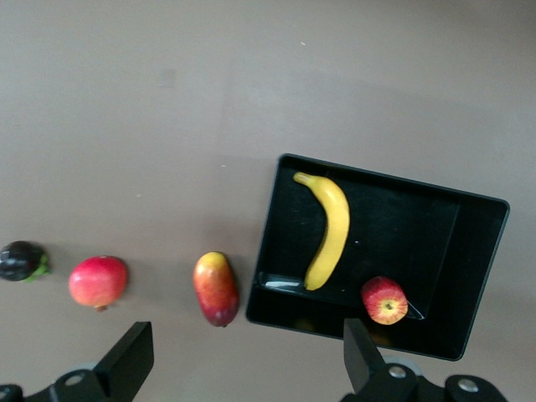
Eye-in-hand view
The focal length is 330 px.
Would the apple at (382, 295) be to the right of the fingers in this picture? Yes
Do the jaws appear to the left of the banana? Yes
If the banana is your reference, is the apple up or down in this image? Down
